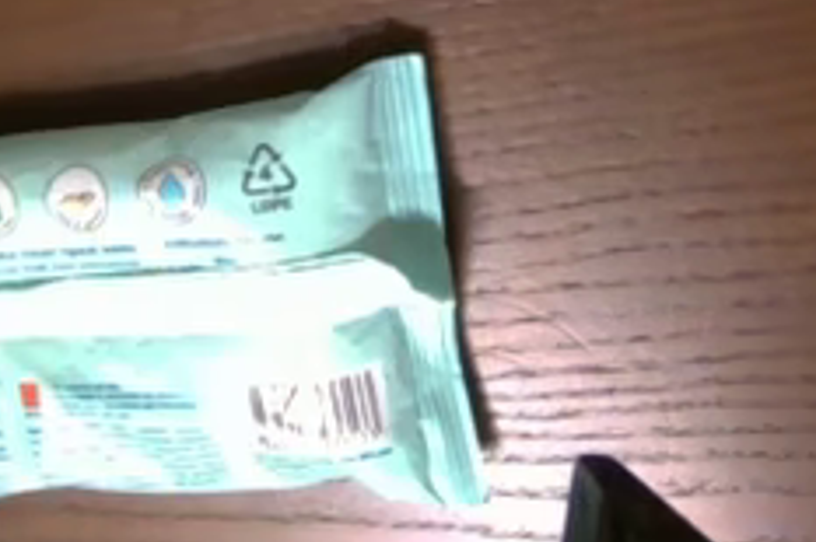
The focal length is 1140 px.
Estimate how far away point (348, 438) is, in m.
0.21
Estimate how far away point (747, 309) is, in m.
0.20
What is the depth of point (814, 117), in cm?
18.9
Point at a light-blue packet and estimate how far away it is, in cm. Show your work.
Location: (145, 295)
Edges: (110, 128), (161, 492)
Span in pixels = sqrt((161 - 110)^2 + (492 - 128)^2) = 368 px
Actual span: about 7.3 cm
Depth = focal length * actual span / span in pixels = 1140 * 7.3 / 368 = 22.6 cm
